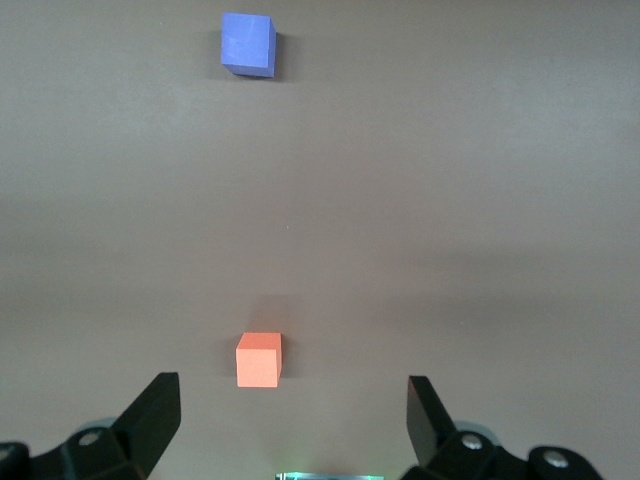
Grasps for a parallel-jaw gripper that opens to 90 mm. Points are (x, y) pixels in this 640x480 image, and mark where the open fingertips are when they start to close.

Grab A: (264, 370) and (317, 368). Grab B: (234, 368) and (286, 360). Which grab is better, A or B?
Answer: B

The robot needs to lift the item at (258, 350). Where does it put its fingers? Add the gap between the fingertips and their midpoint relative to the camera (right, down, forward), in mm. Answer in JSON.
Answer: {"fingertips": [[234, 359], [287, 358]], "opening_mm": 84, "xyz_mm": [-98, 186, 610]}

